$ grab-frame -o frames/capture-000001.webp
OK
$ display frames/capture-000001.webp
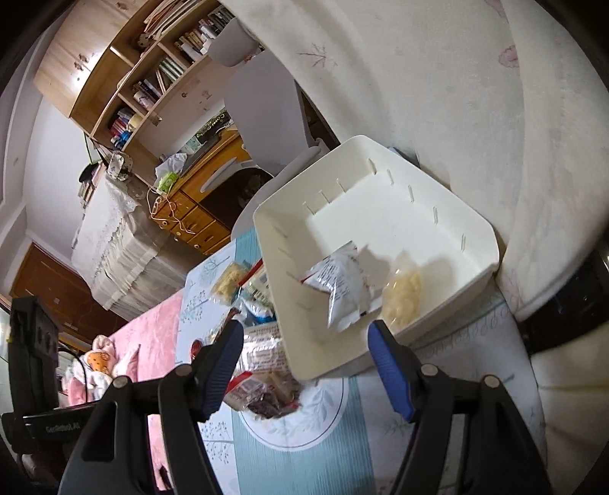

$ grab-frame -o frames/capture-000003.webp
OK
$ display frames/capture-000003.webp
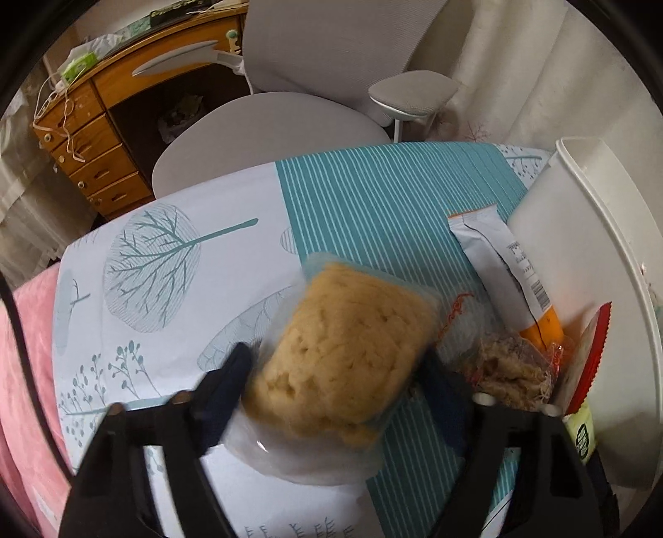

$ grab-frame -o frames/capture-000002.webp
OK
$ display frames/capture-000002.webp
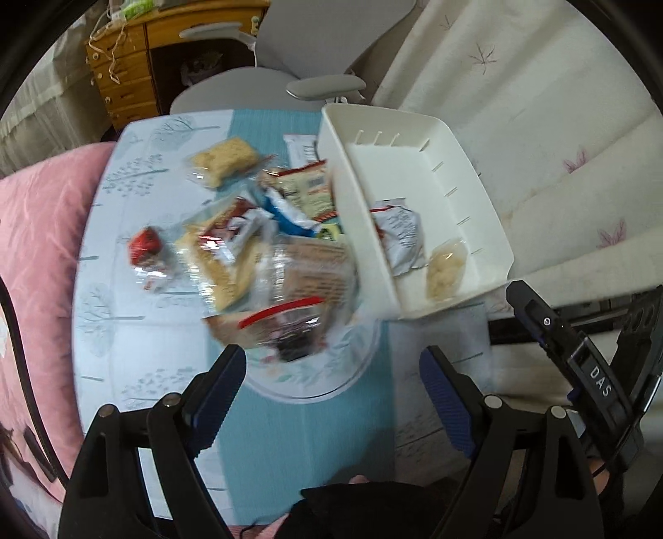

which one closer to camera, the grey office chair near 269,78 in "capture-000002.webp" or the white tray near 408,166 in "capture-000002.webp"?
white tray
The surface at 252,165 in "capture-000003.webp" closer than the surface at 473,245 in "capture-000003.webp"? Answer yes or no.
No
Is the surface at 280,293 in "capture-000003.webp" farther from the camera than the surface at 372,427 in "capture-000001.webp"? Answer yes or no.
No
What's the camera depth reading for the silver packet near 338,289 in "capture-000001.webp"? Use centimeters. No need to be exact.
28
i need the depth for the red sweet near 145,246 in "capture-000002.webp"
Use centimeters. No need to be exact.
25
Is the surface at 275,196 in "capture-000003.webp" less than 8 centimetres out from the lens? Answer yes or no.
No
